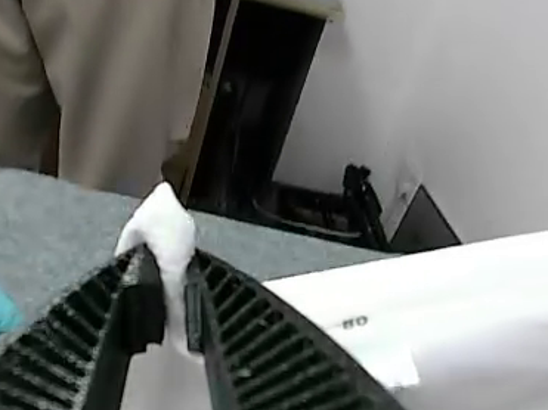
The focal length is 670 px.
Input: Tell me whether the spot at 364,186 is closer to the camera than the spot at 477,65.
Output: No.
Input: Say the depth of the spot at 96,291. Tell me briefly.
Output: 4.4 inches from the camera.
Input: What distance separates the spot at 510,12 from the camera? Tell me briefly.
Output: Its depth is about 53.2 inches.
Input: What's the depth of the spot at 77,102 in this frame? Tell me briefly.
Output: The camera is 30.5 inches from the spot at 77,102.
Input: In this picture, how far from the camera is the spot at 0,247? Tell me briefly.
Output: Its depth is about 22.5 inches.
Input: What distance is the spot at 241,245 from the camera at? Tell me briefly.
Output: The depth is 25.3 inches.
